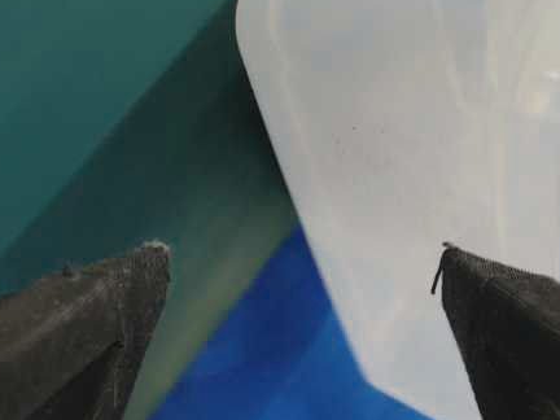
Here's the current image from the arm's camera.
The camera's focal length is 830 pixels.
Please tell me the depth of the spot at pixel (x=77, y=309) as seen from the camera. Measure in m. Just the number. 0.119
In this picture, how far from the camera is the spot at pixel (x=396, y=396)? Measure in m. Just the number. 0.340
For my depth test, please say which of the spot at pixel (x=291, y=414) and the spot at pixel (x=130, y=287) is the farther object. spot at pixel (x=291, y=414)
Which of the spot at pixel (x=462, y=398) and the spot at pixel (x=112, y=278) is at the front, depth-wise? spot at pixel (x=112, y=278)
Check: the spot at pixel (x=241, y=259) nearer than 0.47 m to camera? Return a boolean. True
